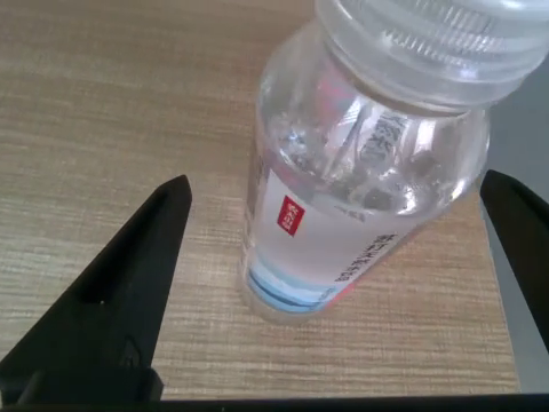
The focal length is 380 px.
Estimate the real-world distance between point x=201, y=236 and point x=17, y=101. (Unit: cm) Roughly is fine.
15
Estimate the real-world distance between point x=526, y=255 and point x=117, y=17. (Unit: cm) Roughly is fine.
31
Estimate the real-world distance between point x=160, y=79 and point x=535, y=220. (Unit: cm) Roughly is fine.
26
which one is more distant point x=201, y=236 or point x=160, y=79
point x=160, y=79
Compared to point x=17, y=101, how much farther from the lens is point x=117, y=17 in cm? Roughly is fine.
4
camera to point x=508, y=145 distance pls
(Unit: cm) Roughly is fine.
134
